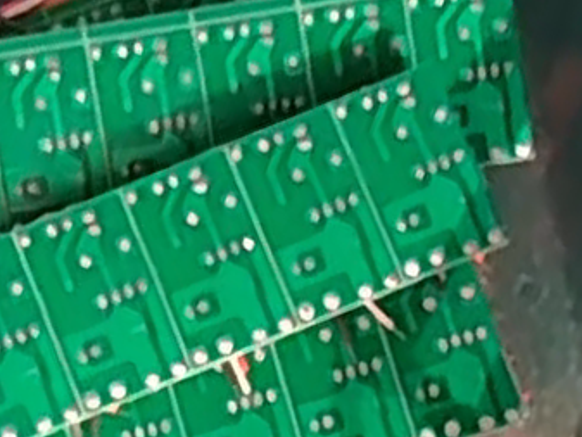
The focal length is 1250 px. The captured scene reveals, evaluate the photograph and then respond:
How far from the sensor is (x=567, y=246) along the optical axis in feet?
0.888

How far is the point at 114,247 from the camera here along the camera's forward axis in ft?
0.732

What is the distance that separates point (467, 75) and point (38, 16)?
0.283 ft

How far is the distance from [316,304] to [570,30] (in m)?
0.096

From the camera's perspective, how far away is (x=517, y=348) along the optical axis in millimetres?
264

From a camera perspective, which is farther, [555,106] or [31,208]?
[555,106]

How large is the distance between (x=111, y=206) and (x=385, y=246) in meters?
0.050

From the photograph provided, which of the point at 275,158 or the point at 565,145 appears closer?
the point at 275,158

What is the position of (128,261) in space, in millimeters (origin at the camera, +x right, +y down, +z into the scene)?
(-29, 8, 223)

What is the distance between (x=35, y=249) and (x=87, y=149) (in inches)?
0.97

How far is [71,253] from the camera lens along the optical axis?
0.223 m

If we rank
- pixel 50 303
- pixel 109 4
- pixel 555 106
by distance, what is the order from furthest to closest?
pixel 555 106
pixel 109 4
pixel 50 303

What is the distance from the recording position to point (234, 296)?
22.4cm

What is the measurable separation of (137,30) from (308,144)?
0.131 feet

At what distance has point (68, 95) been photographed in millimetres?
235

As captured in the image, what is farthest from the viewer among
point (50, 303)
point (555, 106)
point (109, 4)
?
point (555, 106)

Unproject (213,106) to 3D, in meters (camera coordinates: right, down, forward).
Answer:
(-0.015, -0.021, 0.238)

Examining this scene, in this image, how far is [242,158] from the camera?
22.6 cm

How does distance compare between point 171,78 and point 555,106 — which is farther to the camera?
point 555,106

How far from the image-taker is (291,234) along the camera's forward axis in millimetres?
226

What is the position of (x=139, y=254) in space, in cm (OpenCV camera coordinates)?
(-2.7, 0.7, 22.4)

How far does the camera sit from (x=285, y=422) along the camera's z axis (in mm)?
234
